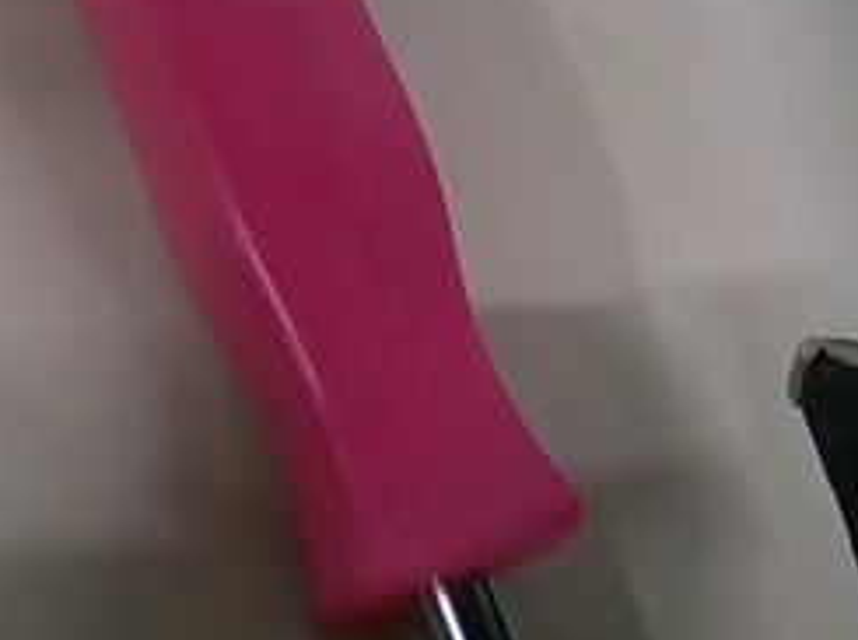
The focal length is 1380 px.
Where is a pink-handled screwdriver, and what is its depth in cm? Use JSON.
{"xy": [271, 222], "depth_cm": 10.0}
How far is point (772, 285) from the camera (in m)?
0.12
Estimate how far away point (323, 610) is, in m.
0.10
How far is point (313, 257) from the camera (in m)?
0.10
